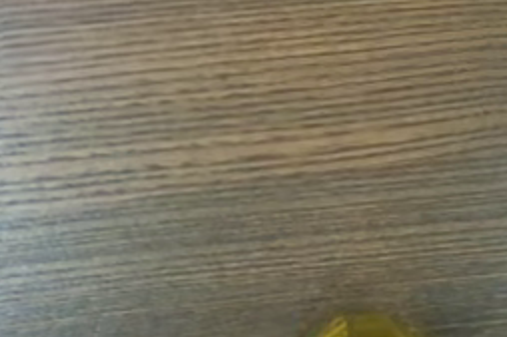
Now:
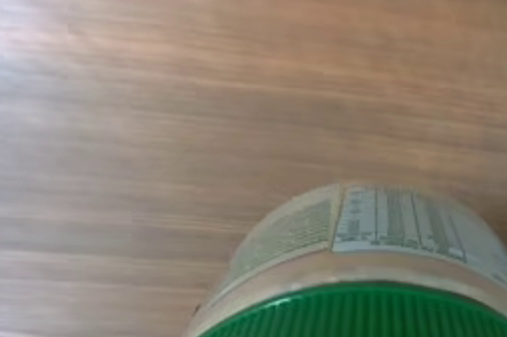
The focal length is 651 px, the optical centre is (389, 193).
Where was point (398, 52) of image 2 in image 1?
out of view
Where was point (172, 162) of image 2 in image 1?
out of view
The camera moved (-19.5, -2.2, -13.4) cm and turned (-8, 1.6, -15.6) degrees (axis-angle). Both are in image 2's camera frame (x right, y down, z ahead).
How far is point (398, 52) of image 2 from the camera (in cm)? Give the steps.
Match in image 1: out of view, so can't triangulate
Depth: about 29.9 cm
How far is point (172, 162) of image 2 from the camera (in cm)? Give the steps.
Match in image 1: out of view, so can't triangulate
Depth: about 29.0 cm
